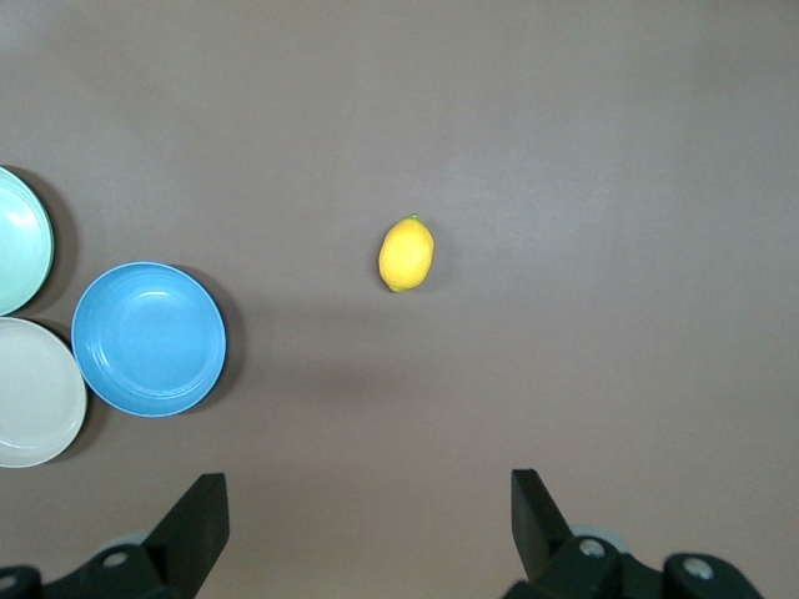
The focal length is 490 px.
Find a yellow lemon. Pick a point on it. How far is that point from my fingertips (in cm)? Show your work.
Where the fingertips would meet: pixel (370, 477), depth ≈ 16.4 cm
Yellow lemon: pixel (406, 252), depth ≈ 54.3 cm
Forward = object depth - fingertip depth = 54.3 - 16.4 = 37.9 cm
Right of the fingertips ≈ 1.5 cm
Down from the fingertips ≈ -11.4 cm
Distance = √(forward² + right² + down²) = √(37.9² + 1.5² + (-11.4)²) = 39.6 cm
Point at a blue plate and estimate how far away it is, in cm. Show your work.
Location: (147, 330)
Opposite edges: (71, 339), (225, 339)
Span in pixels = 225 - 71 = 154 px
True span ≈ 19.6 cm
Depth = focal length · true span / span in pixels = 490 · 19.6 / 154 = 62.4 cm
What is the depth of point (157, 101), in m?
0.599
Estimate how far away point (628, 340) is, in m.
0.606
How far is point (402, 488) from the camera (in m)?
0.640
